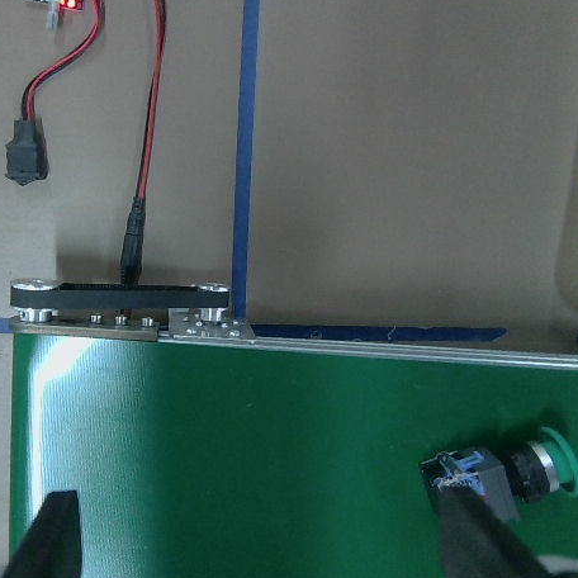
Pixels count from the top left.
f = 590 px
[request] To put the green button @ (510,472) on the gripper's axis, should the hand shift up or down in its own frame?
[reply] down
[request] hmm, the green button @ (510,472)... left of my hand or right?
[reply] right
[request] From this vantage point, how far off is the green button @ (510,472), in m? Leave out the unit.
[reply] 0.329
